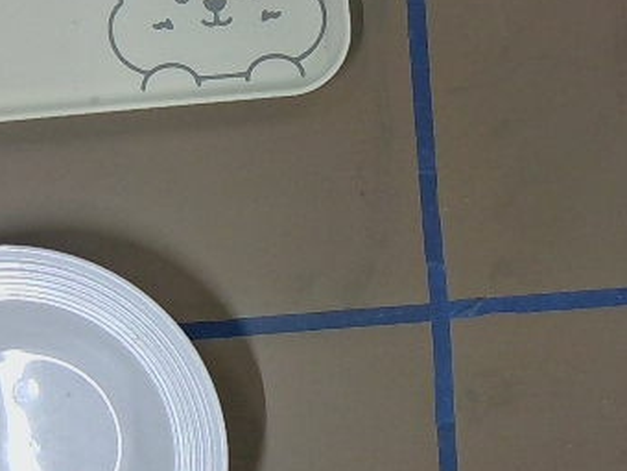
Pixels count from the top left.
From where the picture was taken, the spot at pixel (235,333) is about 478mm away.
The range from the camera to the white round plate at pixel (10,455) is 484mm.
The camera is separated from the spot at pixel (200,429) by 455mm.
